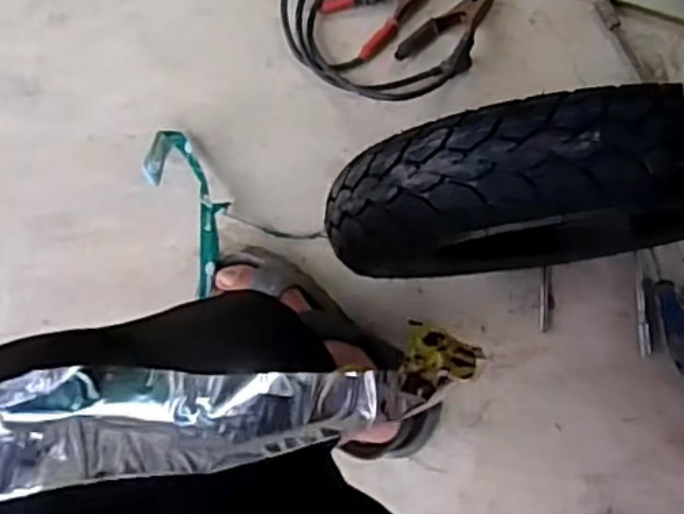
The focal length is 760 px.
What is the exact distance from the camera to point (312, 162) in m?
0.883

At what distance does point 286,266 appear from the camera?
83.0 centimetres

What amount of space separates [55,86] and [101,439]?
69.5 cm

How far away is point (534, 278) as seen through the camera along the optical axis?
82.3cm

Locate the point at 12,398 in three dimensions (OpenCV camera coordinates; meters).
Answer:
(-0.128, 0.054, 0.346)

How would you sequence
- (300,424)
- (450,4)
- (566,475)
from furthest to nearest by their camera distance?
(450,4) > (566,475) > (300,424)

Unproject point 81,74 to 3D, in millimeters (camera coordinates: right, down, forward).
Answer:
(-302, -221, 952)

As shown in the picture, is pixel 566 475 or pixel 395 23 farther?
pixel 395 23

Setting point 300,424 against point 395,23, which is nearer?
point 300,424

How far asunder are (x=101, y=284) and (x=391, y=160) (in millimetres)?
492

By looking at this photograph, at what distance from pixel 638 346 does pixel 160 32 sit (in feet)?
2.189

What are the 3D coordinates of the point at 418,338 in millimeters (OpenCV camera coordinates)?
(70, 69, 672)

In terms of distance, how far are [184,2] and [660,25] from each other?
584 mm

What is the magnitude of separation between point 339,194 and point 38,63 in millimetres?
562

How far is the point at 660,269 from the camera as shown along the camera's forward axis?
31.31 inches

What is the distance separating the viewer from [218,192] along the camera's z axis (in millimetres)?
890

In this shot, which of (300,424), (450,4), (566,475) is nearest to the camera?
(300,424)

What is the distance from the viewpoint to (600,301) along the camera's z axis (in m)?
0.808

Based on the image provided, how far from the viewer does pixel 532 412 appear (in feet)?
2.676

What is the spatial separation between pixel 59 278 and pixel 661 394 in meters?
0.660

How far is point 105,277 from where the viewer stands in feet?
2.960

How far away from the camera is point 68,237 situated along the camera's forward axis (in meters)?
0.919
